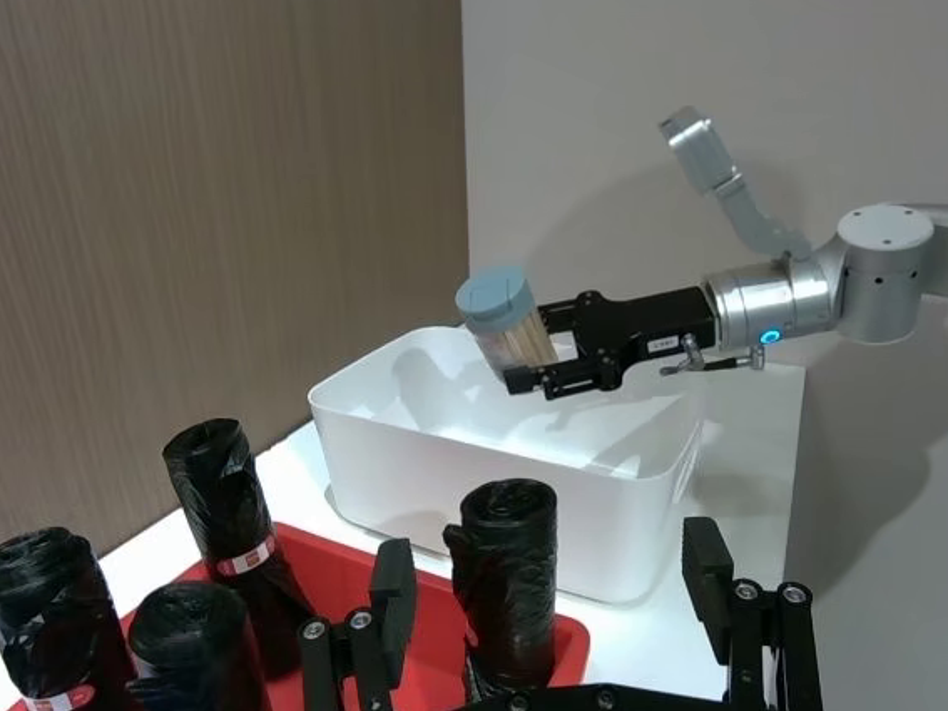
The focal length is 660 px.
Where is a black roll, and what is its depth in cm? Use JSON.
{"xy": [502, 547], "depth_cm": 29.9}
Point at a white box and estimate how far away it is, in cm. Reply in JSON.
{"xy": [602, 442], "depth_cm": 64.2}
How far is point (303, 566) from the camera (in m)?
0.43
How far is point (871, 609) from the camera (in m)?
0.93
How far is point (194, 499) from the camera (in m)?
0.35
